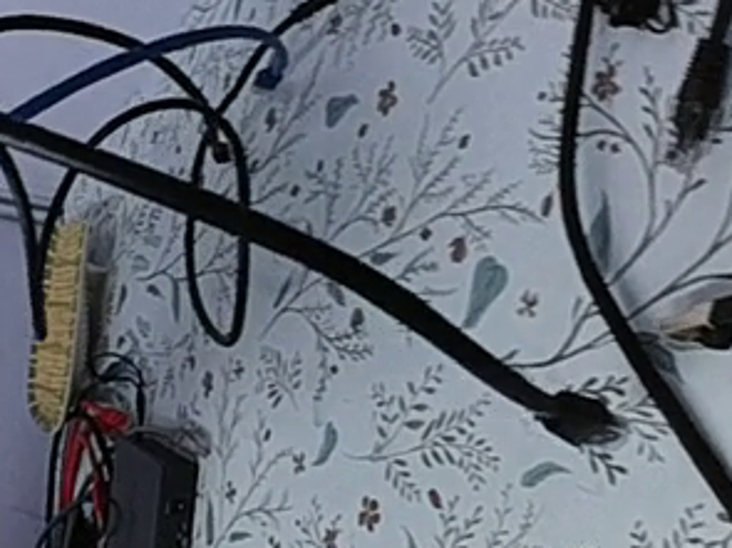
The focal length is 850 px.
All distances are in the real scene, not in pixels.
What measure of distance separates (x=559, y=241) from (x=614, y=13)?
0.280 ft

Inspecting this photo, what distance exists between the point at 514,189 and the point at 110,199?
21.92 inches

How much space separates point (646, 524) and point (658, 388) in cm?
4.6

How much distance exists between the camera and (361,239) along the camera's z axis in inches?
16.51

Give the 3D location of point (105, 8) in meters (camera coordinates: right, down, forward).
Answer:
(-0.221, -0.222, 0.667)

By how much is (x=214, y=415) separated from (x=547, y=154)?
12.00 inches

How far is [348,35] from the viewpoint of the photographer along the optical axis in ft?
1.489

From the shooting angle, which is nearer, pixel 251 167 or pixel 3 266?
pixel 251 167

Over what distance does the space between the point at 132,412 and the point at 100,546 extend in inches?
4.42

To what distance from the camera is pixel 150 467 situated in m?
0.548

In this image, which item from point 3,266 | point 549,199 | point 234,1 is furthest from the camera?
point 3,266

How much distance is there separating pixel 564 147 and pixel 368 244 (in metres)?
0.145

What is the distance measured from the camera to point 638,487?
0.264 metres

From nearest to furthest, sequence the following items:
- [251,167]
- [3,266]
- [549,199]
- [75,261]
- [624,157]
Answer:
[624,157], [549,199], [251,167], [75,261], [3,266]

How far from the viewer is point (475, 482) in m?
0.329

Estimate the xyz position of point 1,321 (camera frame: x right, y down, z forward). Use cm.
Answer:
(-42.3, 6.2, 92.4)

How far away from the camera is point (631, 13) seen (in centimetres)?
27.7

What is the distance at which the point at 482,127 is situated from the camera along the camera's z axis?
353 millimetres

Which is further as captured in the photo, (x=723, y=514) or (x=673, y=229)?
(x=673, y=229)

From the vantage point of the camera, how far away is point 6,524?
850mm

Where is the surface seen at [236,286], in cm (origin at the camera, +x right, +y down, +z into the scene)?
(-8.1, 0.8, 52.7)

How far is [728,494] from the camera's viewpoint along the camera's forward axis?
0.755 ft
